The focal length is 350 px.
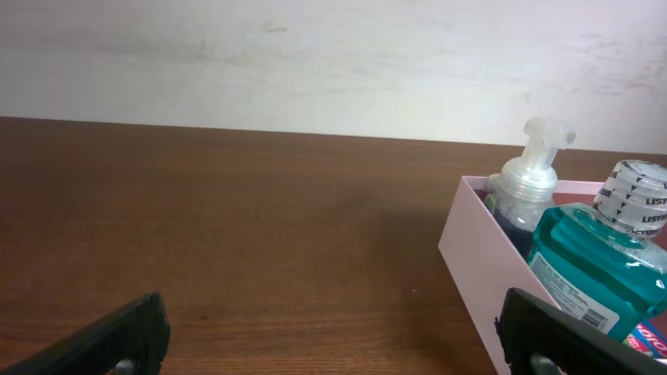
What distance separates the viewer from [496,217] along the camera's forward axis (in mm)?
293

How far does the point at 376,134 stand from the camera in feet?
2.08

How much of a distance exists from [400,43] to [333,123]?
172 millimetres

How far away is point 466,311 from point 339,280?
0.12 meters

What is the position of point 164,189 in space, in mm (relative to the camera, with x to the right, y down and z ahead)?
(-212, 2, 433)

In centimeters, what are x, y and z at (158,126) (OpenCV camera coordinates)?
(-30.1, -10.5, 59.2)

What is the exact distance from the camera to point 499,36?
0.56 m

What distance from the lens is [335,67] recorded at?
0.57 m

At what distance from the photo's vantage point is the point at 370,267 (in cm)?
34.8

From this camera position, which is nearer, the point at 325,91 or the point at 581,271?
the point at 581,271

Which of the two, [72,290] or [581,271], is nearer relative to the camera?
[581,271]

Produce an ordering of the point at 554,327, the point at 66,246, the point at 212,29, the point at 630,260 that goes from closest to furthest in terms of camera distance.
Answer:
1. the point at 554,327
2. the point at 630,260
3. the point at 66,246
4. the point at 212,29

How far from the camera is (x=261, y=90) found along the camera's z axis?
57.9cm

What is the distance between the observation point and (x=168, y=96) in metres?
0.57

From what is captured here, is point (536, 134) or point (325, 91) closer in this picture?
point (536, 134)

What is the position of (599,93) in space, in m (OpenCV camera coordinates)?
(0.488, -0.172, 0.618)

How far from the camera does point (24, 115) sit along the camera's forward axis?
22.67 inches

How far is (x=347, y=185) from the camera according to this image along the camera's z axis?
0.48 m

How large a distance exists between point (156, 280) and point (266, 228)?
120 millimetres

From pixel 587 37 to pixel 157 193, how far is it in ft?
2.32

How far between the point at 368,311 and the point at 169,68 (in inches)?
19.21

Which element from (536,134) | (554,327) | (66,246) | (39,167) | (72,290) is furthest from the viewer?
(39,167)

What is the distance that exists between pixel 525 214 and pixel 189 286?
0.29 m
